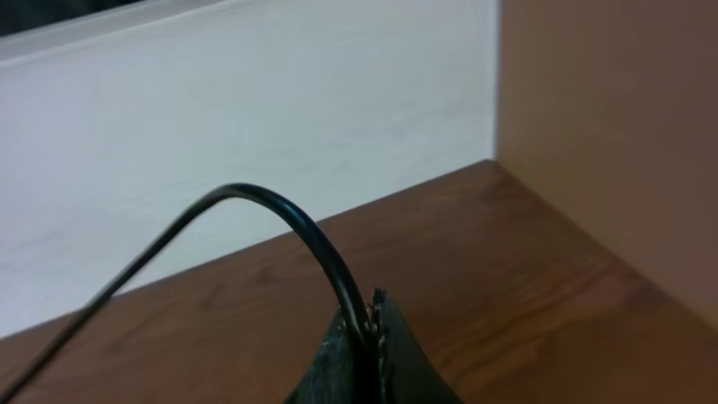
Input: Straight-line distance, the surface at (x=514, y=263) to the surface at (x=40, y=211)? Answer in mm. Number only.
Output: 652
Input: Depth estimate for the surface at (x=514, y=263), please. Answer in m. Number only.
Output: 0.512
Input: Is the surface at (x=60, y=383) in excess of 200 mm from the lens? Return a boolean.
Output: True
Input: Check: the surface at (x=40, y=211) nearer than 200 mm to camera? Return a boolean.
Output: False
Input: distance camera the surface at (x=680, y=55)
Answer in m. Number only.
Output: 0.340
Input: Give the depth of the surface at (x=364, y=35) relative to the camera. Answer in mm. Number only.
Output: 506
